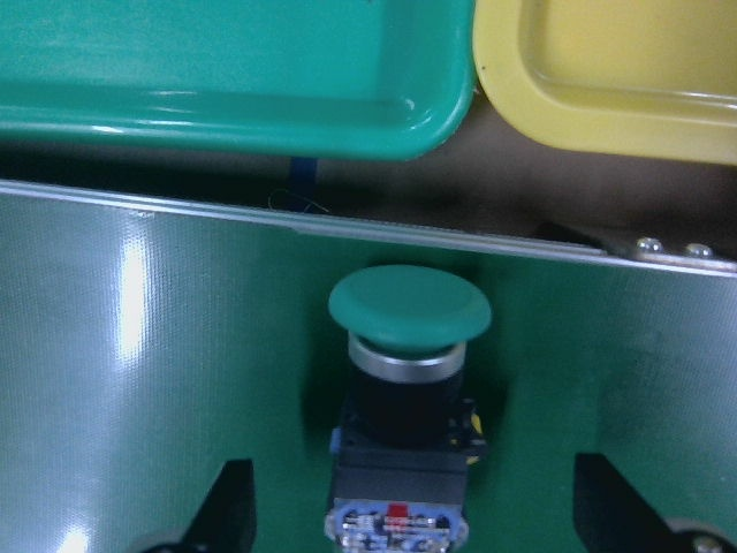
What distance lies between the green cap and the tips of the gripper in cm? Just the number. 5.8
